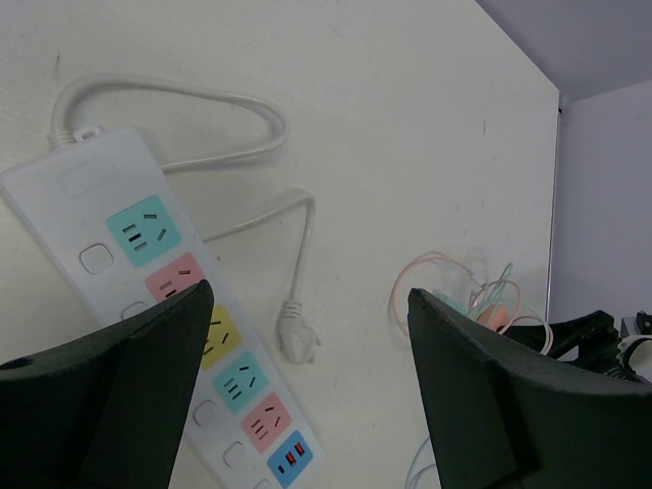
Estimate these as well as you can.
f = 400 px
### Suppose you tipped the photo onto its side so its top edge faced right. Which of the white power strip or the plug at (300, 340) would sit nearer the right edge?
the white power strip

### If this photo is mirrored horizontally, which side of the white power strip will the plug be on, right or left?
left

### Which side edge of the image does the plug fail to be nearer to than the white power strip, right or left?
left

